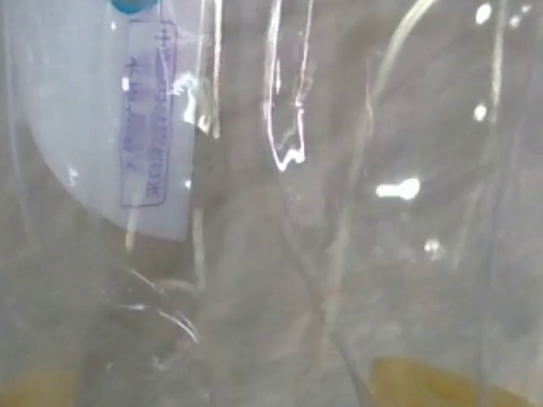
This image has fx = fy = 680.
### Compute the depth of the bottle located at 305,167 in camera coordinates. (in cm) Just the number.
15.9

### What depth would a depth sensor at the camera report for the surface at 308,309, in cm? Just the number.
16.1

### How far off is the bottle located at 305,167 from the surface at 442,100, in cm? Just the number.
3.5

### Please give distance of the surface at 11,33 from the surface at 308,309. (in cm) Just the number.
9.7

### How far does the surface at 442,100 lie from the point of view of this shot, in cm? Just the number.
15.9

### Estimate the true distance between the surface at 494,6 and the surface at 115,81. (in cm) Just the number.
9.0

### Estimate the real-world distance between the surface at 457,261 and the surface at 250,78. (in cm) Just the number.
6.4

